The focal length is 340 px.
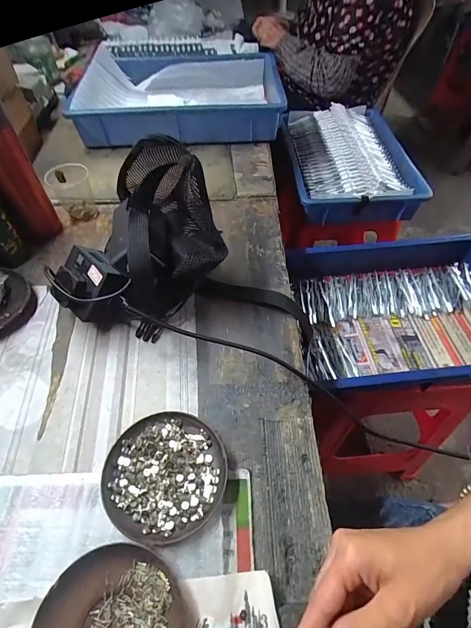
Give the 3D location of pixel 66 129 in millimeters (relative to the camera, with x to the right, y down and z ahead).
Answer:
(-356, -388, 719)

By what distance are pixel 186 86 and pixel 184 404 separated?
0.738 meters

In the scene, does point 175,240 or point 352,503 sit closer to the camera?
point 175,240

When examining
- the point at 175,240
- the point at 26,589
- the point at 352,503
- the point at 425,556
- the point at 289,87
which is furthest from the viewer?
the point at 289,87

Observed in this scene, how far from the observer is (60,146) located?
702mm

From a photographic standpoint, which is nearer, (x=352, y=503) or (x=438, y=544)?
(x=438, y=544)

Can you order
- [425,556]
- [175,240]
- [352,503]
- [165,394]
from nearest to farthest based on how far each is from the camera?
1. [425,556]
2. [165,394]
3. [175,240]
4. [352,503]

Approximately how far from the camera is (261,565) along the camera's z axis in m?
0.299

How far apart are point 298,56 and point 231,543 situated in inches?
44.44

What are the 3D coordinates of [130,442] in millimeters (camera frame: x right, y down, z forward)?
(-108, 132, 351)

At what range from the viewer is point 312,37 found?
0.902 m

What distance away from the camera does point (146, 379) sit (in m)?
0.408

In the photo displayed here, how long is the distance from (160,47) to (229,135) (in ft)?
1.580

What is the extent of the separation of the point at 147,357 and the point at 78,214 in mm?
314

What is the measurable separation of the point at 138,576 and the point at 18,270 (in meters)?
0.444

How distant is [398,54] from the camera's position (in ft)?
3.487

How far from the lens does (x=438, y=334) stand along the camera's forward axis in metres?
0.617

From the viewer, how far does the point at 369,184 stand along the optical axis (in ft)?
2.408

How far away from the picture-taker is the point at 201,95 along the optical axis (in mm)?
815

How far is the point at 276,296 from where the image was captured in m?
0.460

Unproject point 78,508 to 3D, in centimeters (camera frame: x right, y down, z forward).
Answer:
(-14.8, 18.4, 32.3)

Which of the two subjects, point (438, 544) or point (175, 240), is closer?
point (438, 544)

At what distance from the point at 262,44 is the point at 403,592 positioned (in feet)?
4.061
